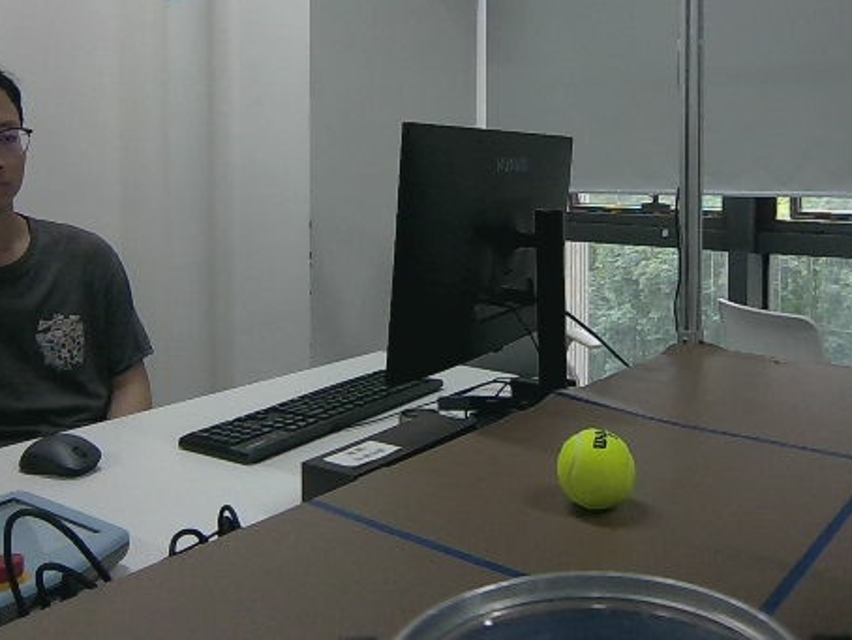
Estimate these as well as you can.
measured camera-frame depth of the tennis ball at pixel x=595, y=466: 29.1 in
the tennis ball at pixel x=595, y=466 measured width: 2.6 in
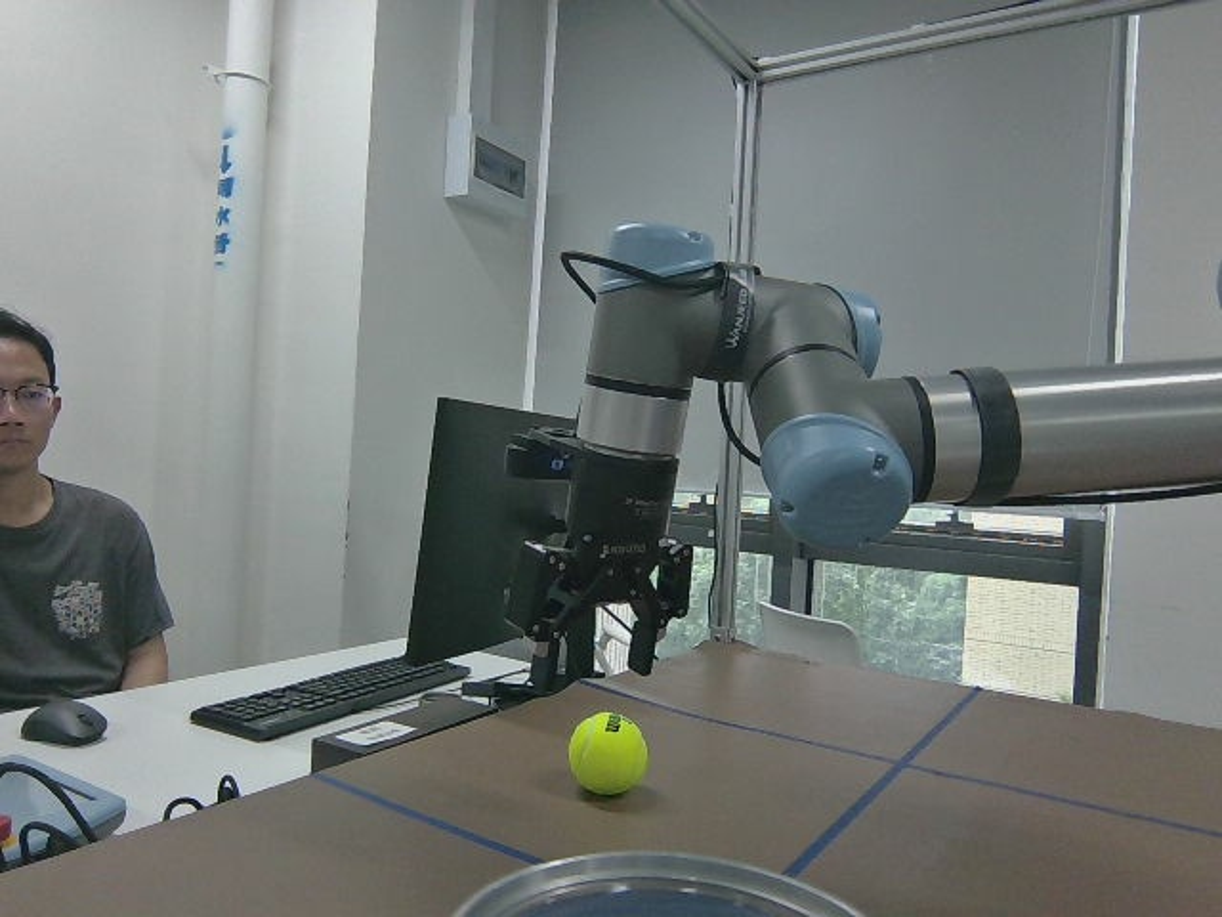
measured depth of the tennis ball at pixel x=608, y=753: 29.1 in
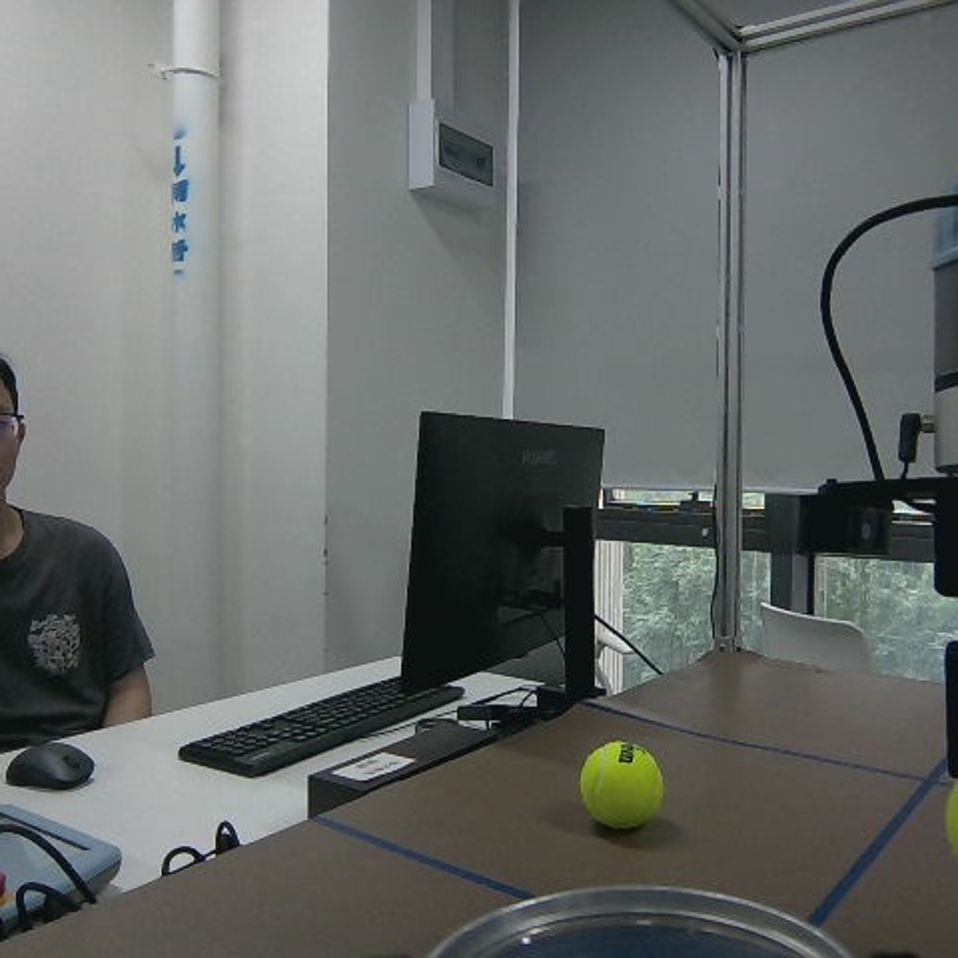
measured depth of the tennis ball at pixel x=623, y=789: 28.9 in
